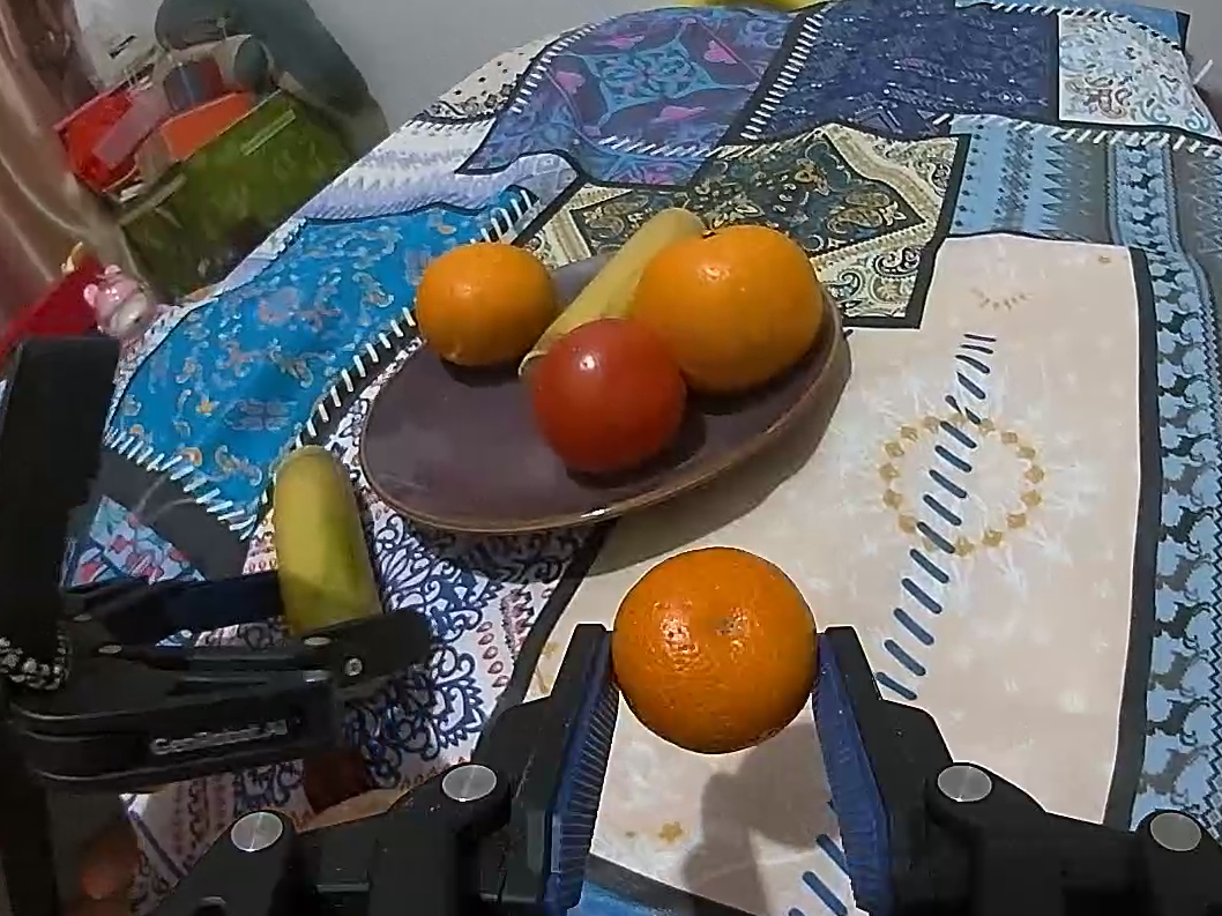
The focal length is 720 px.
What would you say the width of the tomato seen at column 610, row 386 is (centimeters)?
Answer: I'd put it at 4.7 centimeters.
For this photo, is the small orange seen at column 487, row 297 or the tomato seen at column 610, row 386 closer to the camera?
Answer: The tomato is closest.
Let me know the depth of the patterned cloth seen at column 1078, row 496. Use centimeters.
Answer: I'd estimate 20.0 centimeters.
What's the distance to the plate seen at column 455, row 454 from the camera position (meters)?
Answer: I'd estimate 0.267 meters.
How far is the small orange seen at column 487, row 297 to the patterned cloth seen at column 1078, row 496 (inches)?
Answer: approx 9.2 inches
